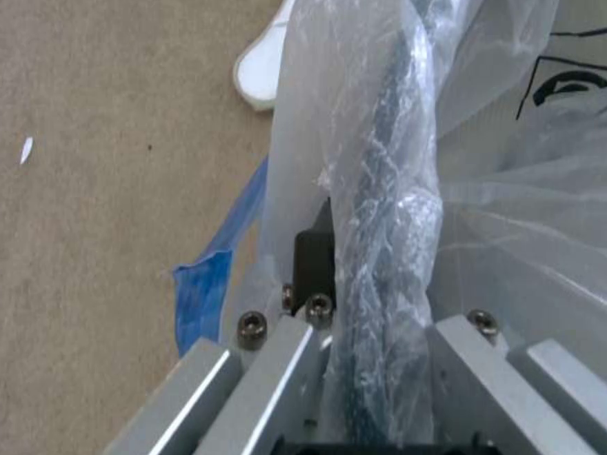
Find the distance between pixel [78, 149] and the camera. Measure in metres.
Approximately 0.458 m.

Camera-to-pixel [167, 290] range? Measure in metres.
Pixel [167, 290] sits about 0.444 m away.

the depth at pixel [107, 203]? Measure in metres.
It's 0.452 m away.

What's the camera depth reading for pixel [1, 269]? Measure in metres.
The depth is 0.418 m.

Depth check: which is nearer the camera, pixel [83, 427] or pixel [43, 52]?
Pixel [83, 427] is closest.

